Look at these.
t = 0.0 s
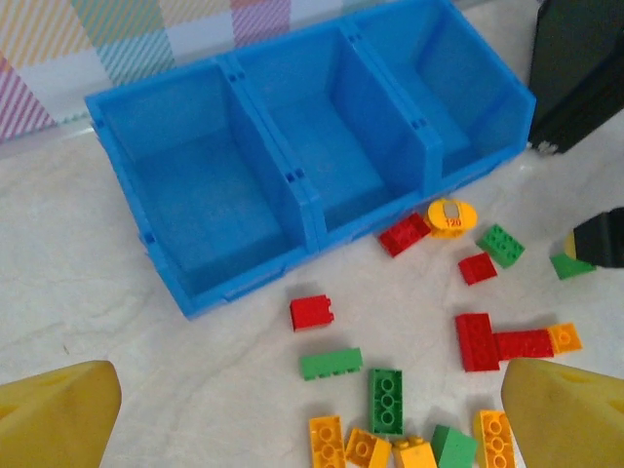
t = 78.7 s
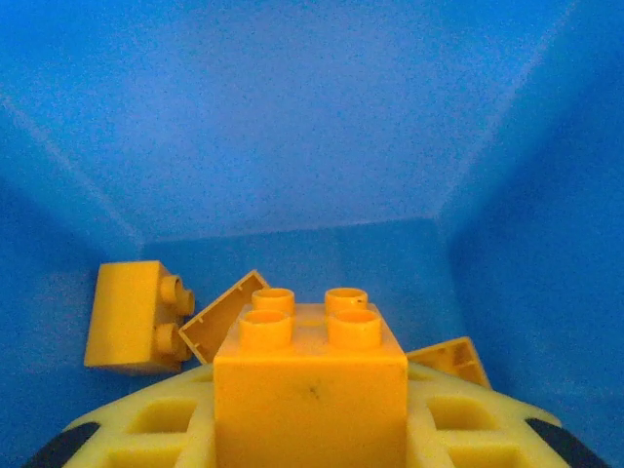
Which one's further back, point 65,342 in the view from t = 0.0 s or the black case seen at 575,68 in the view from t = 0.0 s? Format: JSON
{"result": "black case seen at 575,68 in the view from t = 0.0 s"}
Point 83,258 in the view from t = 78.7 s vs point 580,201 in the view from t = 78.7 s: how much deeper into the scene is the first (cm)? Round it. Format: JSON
{"result_cm": 3}
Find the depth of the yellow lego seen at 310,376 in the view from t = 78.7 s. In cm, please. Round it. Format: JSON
{"result_cm": 6}
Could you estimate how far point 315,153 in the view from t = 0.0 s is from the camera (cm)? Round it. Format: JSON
{"result_cm": 51}
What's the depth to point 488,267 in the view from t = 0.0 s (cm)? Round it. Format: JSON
{"result_cm": 46}
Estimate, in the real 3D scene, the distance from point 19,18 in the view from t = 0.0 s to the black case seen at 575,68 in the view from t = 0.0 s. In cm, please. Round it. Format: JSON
{"result_cm": 63}
